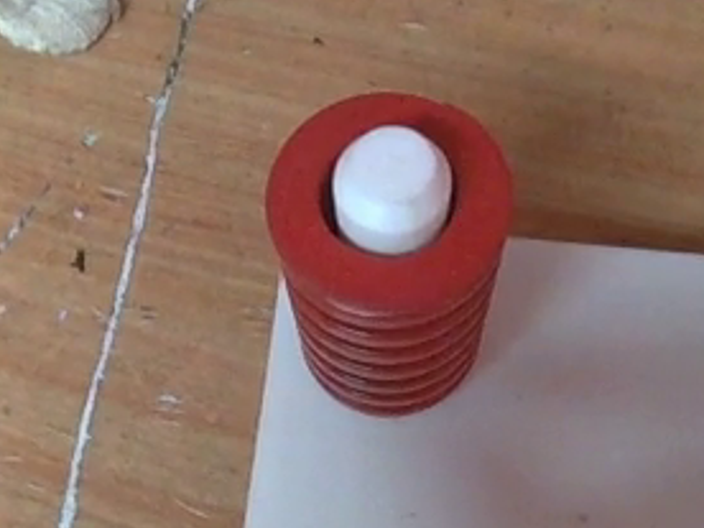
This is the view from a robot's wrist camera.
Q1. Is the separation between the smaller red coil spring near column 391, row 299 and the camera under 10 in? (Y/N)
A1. Y

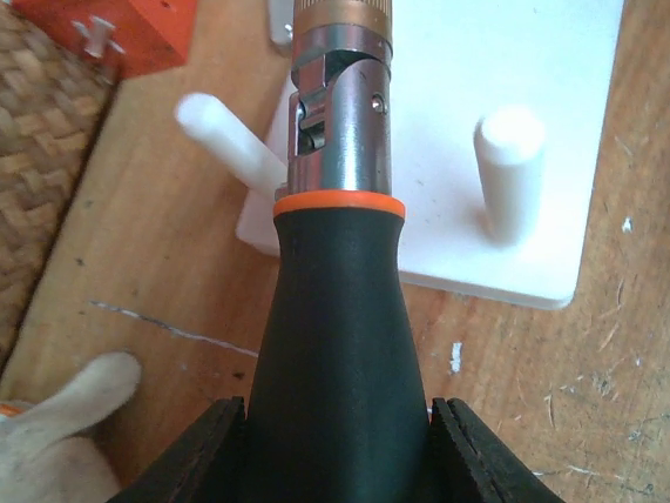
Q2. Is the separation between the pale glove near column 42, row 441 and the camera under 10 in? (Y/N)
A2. Y

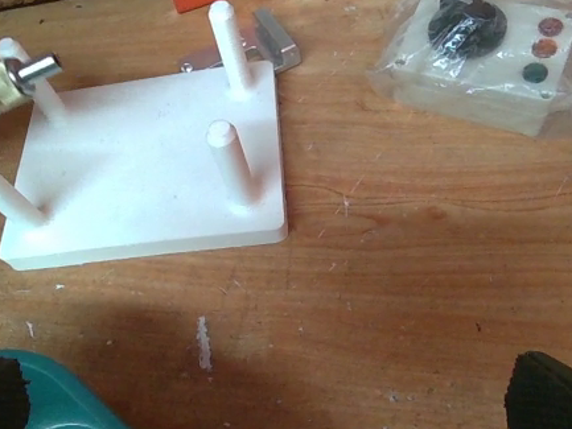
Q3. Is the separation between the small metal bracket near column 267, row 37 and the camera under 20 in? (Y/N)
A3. Y

